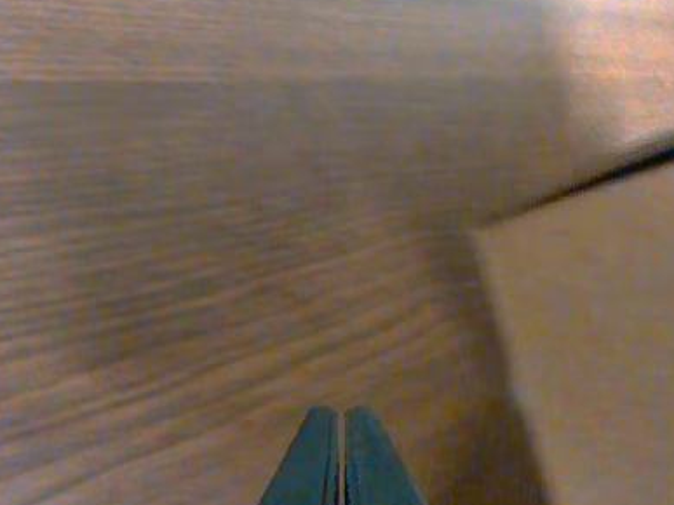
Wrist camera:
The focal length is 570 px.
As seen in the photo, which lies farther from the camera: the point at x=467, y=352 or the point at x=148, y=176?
The point at x=467, y=352.
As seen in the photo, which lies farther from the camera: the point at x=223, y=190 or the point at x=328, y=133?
The point at x=328, y=133.
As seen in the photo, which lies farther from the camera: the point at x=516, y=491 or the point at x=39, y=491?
The point at x=516, y=491.
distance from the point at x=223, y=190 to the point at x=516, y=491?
~16.7 centimetres.
